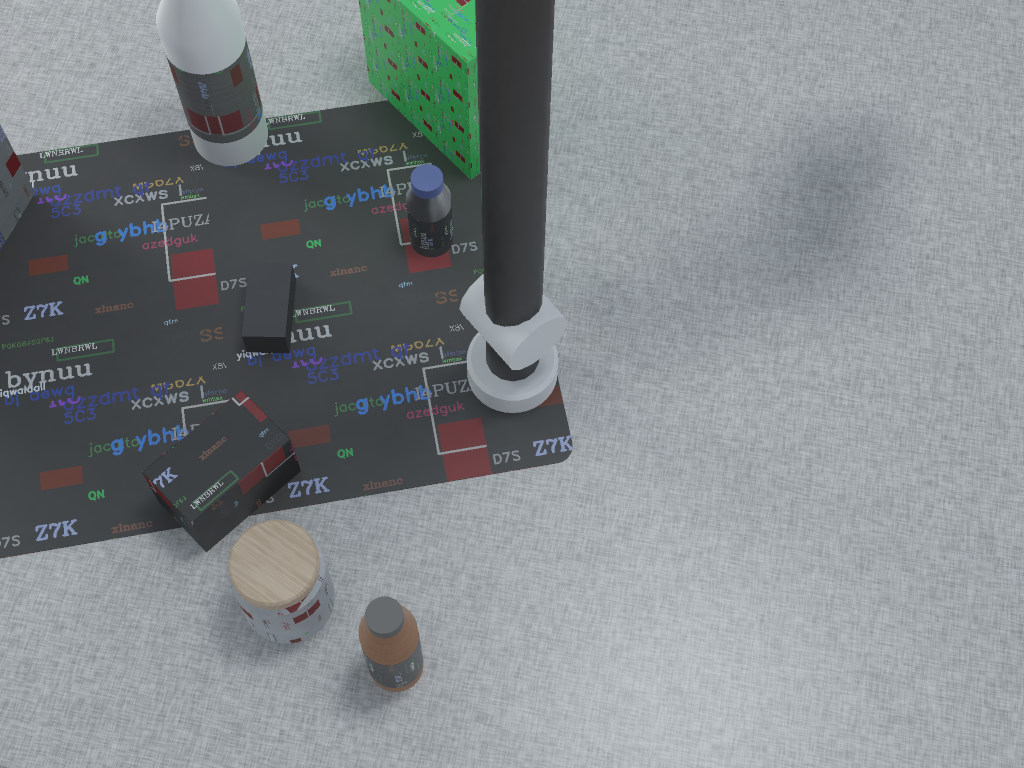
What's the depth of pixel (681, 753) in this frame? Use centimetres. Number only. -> 126
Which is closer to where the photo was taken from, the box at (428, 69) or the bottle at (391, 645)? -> bottle
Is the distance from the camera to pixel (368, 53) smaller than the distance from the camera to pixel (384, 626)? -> Nope.
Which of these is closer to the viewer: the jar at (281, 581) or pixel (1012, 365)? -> jar at (281, 581)
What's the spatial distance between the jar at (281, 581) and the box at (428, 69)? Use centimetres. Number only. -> 51
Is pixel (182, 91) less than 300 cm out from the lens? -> Yep.
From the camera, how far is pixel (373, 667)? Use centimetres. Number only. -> 122
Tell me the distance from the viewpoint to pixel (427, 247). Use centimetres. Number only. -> 145
